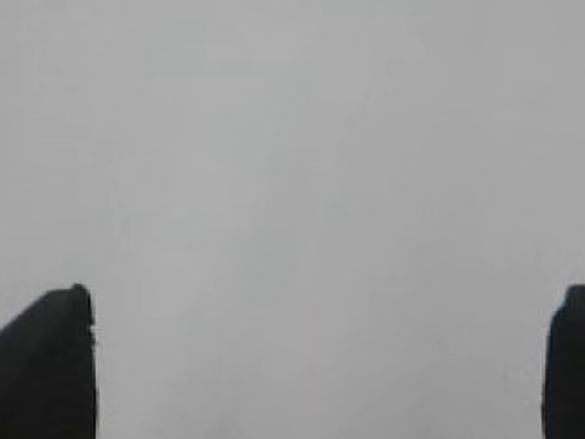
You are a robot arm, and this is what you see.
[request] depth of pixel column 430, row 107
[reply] 40.7 centimeters
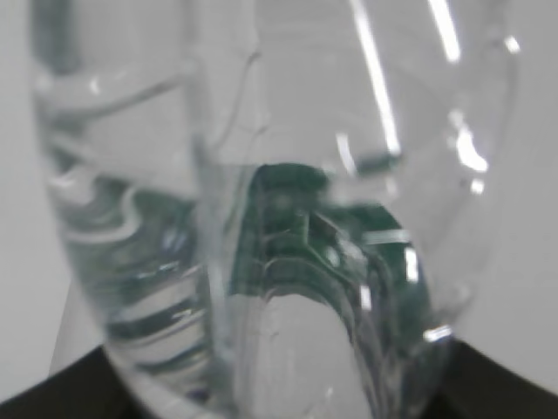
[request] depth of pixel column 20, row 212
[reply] 41.7 centimeters
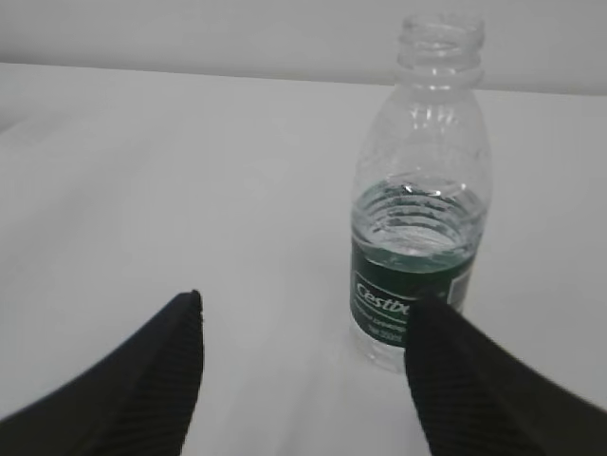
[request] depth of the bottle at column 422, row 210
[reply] 18.9 centimeters
